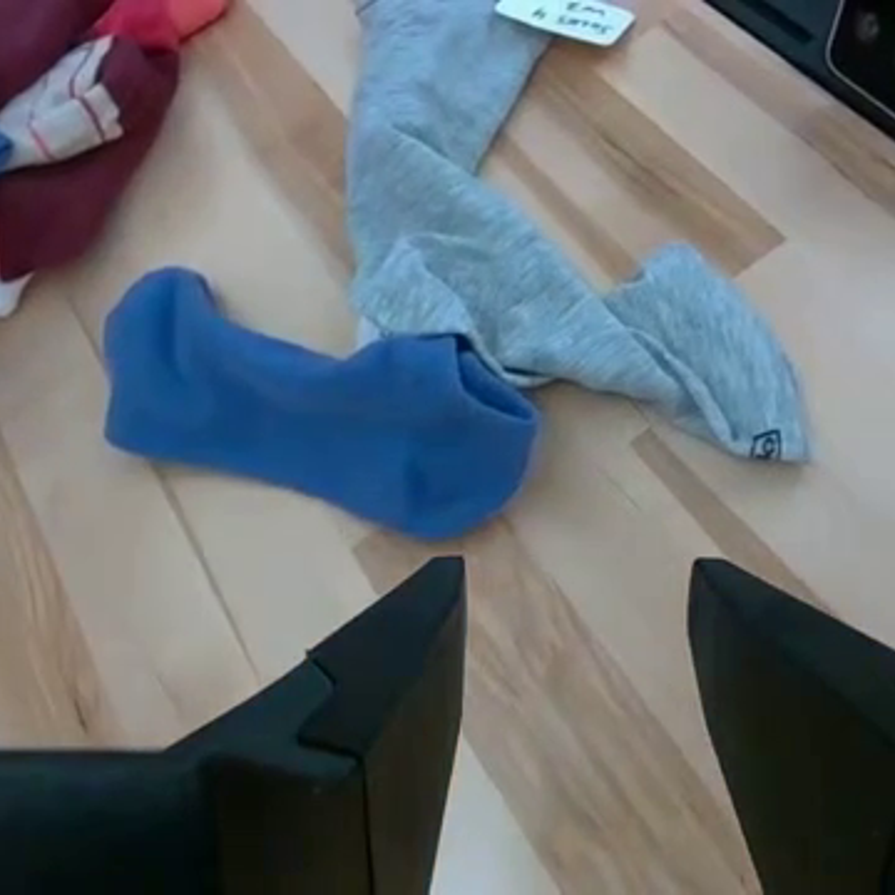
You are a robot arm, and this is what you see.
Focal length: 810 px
<question>right of the claw: the blue sock at (x=324, y=426)? Return a boolean.</question>
<answer>false</answer>
<question>Fingertips: closer than 70 mm to the grey sock at (x=528, y=274)? Return a boolean.</question>
<answer>false</answer>
<question>I want to know how far the blue sock at (x=324, y=426) is from the camera. Tell me briefly.</question>
<answer>The depth is 247 mm.</answer>
